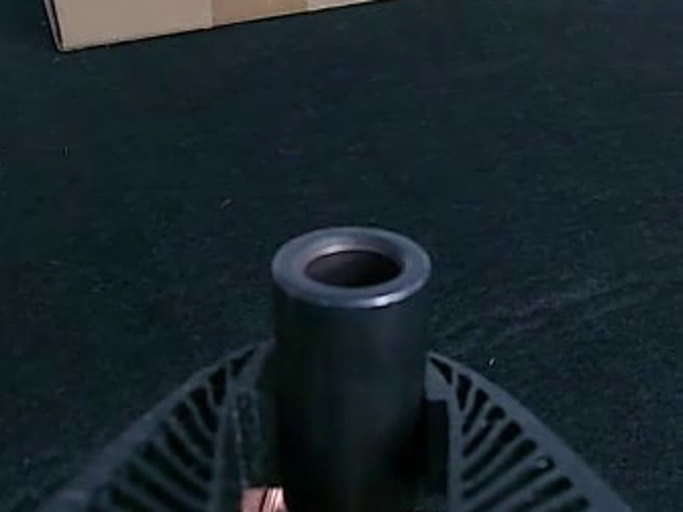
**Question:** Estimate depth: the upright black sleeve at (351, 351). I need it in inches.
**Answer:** approx. 4 inches

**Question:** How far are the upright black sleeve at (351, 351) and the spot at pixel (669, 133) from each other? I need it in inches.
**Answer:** approx. 11 inches

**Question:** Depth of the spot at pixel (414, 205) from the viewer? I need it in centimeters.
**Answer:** approx. 32 centimeters

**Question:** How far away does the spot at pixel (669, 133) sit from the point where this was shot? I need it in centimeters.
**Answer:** approx. 35 centimeters

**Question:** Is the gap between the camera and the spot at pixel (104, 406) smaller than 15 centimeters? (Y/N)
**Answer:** N

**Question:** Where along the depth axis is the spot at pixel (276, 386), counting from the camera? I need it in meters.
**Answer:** approx. 0.12 meters

